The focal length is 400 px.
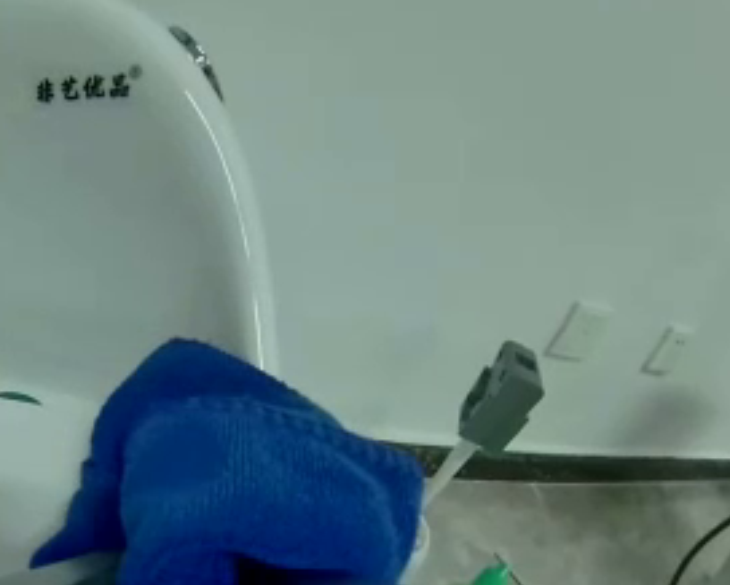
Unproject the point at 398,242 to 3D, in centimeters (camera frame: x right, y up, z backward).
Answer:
(4.1, 5.9, -51.8)

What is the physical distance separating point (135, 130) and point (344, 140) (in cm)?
32.5

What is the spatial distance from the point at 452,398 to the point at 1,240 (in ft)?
2.165

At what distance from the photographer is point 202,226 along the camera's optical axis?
0.146 metres

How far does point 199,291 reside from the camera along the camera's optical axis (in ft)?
0.481

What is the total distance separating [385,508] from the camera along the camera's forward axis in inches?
3.93

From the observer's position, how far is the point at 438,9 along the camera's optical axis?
15.68 inches

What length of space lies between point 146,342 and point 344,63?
1.199 feet

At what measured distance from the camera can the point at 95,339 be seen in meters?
0.142

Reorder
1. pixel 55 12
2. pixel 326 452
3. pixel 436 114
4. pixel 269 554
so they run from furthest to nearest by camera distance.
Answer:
pixel 436 114, pixel 55 12, pixel 326 452, pixel 269 554

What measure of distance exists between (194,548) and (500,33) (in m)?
0.514

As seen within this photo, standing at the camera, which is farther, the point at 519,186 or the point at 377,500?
the point at 519,186

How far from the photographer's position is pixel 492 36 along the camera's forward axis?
42.4 cm

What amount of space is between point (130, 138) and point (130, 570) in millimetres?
151

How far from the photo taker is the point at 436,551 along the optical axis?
64.1 cm

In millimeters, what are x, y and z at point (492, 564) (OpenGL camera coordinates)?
(258, -454, -661)

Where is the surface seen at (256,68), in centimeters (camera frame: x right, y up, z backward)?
(-9.2, 22.6, -38.0)

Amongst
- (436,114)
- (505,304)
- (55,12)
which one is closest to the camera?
(55,12)

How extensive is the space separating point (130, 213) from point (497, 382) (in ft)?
1.255

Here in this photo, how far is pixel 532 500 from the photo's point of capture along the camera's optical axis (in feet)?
2.700

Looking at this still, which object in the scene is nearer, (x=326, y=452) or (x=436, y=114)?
(x=326, y=452)

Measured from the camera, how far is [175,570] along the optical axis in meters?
0.063

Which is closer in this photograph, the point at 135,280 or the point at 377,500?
the point at 377,500
